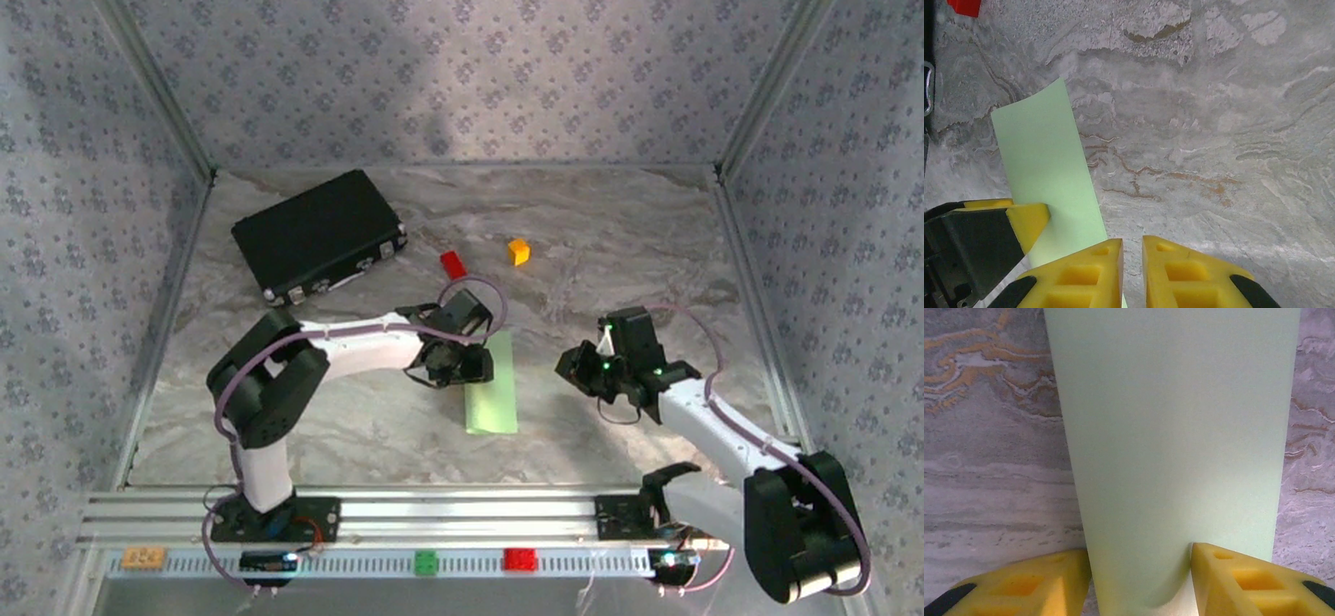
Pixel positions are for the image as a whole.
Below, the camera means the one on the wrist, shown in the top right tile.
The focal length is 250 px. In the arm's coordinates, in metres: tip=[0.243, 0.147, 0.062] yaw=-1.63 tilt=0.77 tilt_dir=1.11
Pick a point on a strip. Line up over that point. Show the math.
Strip: pixel (1043, 154)
Where the gripper would land: (1195, 209)
Error right in the image ~ -0.133 m
Error up in the image ~ 0.017 m
Image right, in the arm's axes = (cos(yaw), sin(yaw)) = (cos(-1.63), sin(-1.63)) = (-0.059, -0.998)
Image up, in the arm's axes = (-sin(yaw), cos(yaw)) = (0.998, -0.059)
Move = error right * image right + error up * image up = -0.133 * (-0.059, -0.998) + 0.017 * (0.998, -0.059) = (0.025, 0.132) m
Goal = tip + move = (0.243, 0.147) + (0.025, 0.132) = (0.268, 0.279) m
Distance to move = sqrt(0.025**2 + 0.132**2) = 0.134 m
Already lined up (within 0.02 m)? 0.134 >= 0.02, so no
